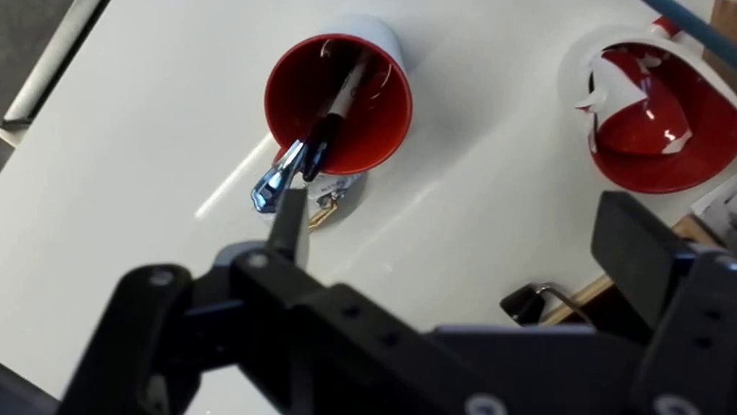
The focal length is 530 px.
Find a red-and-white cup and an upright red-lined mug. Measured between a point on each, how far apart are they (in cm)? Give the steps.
Red-and-white cup: at (643, 176), depth ≈ 33.0 cm
Upright red-lined mug: at (382, 135), depth ≈ 34.9 cm
Offset in the image plane ≈ 16.3 cm
Depth offset = 34.9 − 33.0 = 1.9 cm
Total distance = √(offset in the image plane² + depth offset²) = √(16.3² + 1.9²) = 16.4 cm
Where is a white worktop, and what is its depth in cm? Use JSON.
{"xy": [172, 88], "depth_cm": 44.8}
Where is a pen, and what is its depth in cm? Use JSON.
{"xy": [330, 119], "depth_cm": 35.8}
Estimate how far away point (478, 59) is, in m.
0.408
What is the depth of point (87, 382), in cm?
8.2
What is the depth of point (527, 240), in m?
0.469
